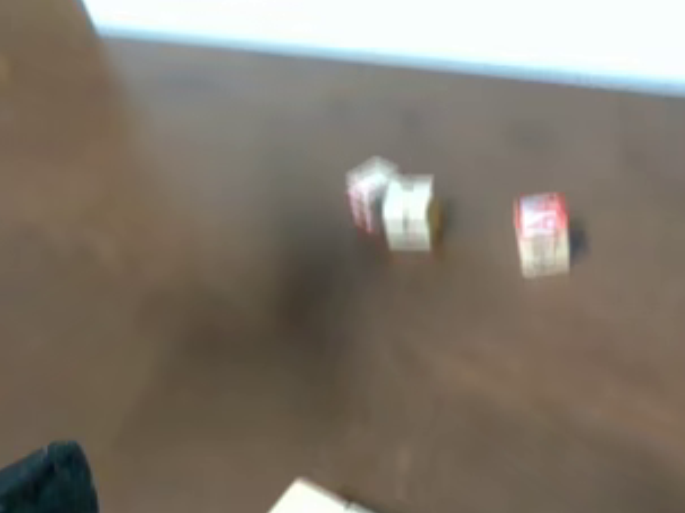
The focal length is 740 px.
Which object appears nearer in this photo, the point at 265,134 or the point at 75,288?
the point at 75,288

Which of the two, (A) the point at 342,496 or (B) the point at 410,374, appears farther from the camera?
(B) the point at 410,374

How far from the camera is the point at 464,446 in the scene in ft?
1.18

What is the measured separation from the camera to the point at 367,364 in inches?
16.63

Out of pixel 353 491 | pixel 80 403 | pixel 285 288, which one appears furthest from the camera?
pixel 285 288

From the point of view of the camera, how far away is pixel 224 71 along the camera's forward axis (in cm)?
82.9

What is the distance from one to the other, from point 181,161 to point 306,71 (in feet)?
0.58

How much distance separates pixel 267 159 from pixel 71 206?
17.5 centimetres

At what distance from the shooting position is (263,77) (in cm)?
78.4

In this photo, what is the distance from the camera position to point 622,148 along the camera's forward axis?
51.4 cm

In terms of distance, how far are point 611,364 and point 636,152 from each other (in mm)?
203

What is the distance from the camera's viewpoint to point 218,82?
31.66 inches

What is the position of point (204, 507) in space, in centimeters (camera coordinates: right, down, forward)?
(-6.6, 12.4, 37.8)

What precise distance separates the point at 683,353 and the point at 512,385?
3.58 inches

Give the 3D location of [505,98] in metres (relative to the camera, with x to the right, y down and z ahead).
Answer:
(0.141, -0.136, 0.617)

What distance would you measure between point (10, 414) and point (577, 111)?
1.483ft

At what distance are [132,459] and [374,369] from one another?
0.453 ft

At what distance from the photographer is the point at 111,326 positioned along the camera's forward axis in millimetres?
515

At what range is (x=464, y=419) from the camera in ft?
1.22

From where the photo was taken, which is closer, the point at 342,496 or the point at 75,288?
the point at 342,496

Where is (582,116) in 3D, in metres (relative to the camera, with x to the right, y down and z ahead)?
(0.191, -0.112, 0.562)

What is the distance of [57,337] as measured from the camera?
522 millimetres

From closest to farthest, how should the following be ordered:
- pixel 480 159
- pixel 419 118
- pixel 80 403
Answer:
pixel 80 403 → pixel 480 159 → pixel 419 118
